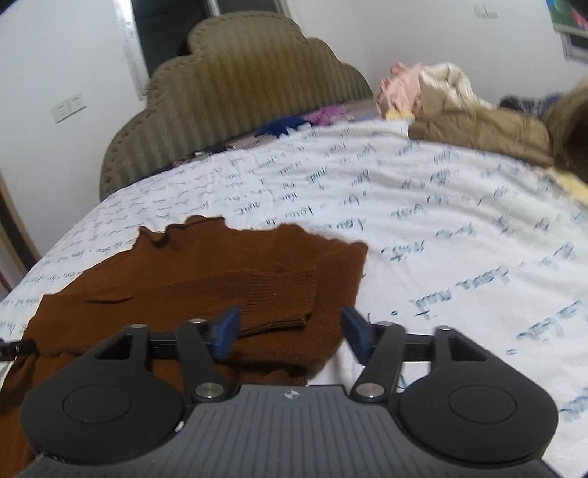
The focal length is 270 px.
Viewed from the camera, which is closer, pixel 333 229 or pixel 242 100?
pixel 333 229

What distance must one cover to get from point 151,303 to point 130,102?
1.32 metres

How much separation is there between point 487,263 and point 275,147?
597 mm

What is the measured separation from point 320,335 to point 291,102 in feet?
5.75

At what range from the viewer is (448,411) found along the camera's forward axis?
0.144 ft

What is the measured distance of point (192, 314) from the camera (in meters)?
0.24

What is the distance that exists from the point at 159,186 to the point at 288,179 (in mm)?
403

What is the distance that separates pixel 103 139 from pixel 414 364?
148.0cm

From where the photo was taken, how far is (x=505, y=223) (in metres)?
0.22

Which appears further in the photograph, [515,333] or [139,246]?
[139,246]

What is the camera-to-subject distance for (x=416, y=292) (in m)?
0.20

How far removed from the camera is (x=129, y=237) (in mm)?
458

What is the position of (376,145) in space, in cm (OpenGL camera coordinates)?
(16.8, 19.6, -49.2)

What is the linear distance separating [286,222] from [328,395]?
307mm

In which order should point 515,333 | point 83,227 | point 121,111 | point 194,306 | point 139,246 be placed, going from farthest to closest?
point 121,111, point 83,227, point 139,246, point 194,306, point 515,333

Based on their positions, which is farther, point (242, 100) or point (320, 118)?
point (242, 100)

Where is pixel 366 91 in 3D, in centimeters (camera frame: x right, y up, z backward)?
(66.3, 133.8, -204.2)

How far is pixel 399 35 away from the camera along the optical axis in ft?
5.13

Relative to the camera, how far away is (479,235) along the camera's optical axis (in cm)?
22.4

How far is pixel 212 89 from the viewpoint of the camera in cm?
128.4

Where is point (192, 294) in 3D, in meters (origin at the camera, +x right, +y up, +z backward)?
(-0.099, -0.049, -0.261)

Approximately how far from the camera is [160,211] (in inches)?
20.70

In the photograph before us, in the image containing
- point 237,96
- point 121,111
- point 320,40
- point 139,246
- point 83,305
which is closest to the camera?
point 83,305
